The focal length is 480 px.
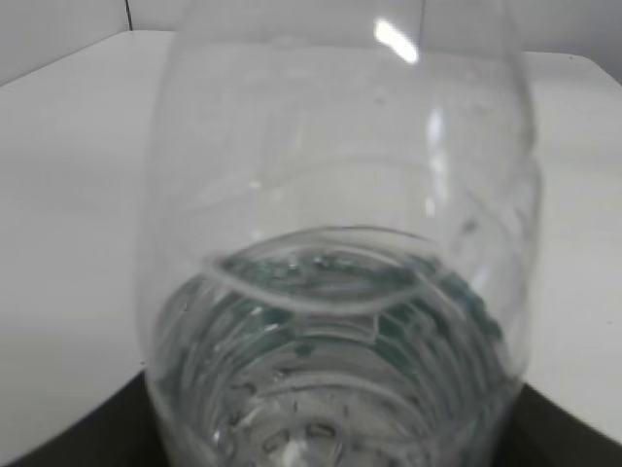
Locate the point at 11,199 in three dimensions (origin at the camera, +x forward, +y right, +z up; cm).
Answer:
(27.4, -17.0, 1.0)

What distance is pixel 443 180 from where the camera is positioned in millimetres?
300

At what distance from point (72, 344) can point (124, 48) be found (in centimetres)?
40.7

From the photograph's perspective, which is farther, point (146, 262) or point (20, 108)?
point (20, 108)

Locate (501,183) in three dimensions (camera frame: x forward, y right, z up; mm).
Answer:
(300, 119, 21)

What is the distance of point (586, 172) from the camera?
328 millimetres

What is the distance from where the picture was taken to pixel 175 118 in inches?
13.90

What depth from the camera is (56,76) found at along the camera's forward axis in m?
0.437

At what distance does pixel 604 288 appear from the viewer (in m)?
0.234

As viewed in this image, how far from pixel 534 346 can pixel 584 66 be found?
0.435 meters

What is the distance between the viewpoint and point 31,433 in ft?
0.535

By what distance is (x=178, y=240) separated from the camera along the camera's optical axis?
24.1 cm

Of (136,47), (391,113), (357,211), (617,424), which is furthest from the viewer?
(136,47)

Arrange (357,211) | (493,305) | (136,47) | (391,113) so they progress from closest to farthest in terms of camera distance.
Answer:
(493,305), (357,211), (391,113), (136,47)

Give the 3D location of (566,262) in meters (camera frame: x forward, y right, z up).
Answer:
(0.249, 0.132, -0.023)

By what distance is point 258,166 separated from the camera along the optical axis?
0.990 feet

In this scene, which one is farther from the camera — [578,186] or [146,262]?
[578,186]

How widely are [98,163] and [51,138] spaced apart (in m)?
0.056

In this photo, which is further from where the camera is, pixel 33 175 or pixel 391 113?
pixel 391 113

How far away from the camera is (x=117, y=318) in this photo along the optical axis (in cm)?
20.6

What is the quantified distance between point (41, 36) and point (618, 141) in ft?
1.644

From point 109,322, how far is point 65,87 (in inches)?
11.53

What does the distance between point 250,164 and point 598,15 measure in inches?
17.98
